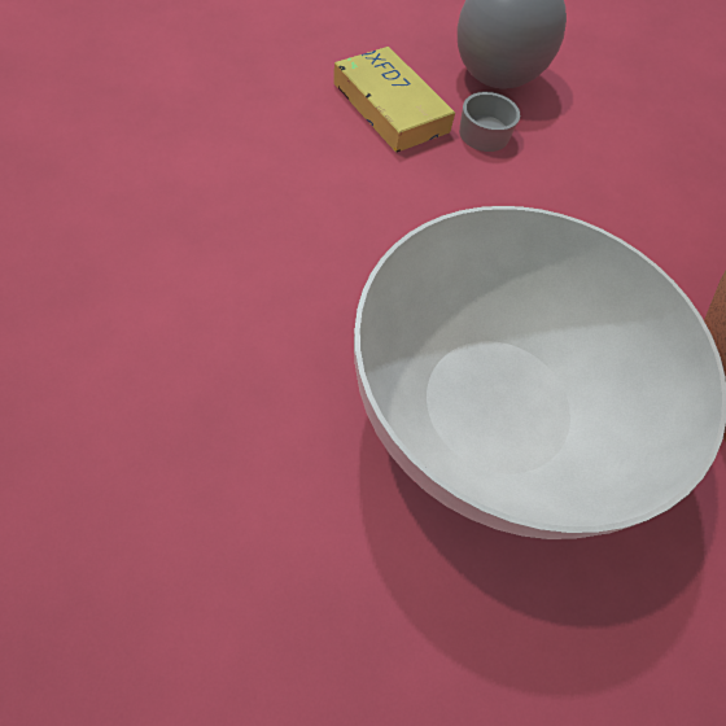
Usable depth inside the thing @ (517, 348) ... 6 centimetres
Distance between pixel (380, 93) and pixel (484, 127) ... 7 centimetres
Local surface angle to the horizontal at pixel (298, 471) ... 0 degrees
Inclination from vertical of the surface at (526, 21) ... 37 degrees
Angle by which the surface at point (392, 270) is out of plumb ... 7 degrees
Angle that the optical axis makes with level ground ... 60 degrees
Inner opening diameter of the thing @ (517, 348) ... 15 centimetres
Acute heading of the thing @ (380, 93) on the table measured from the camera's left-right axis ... 58 degrees
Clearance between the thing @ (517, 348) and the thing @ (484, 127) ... 12 centimetres
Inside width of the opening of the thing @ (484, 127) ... 3 centimetres
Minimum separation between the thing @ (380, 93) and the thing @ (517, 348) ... 12 centimetres
